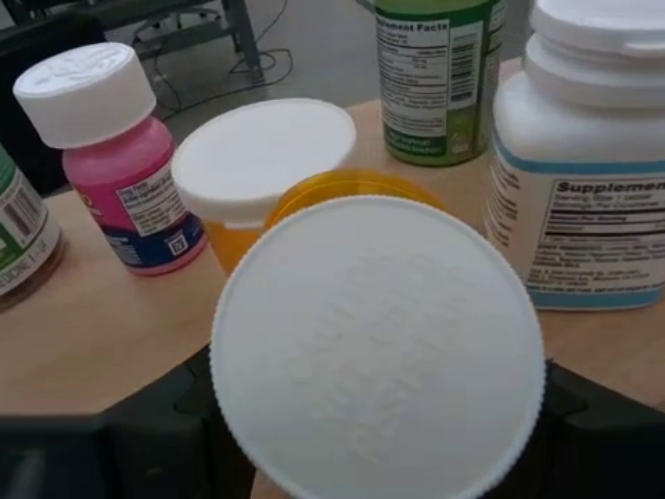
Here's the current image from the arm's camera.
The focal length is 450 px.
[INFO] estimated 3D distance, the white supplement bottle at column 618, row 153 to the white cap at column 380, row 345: 7.6 centimetres
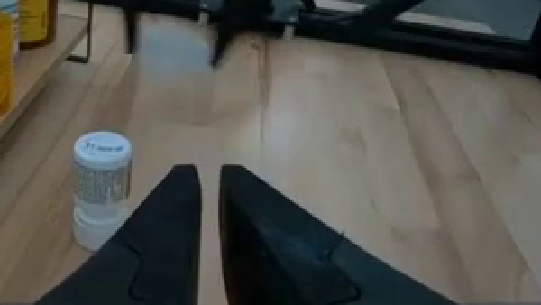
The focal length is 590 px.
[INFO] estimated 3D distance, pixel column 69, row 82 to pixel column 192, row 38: 19.2 centimetres
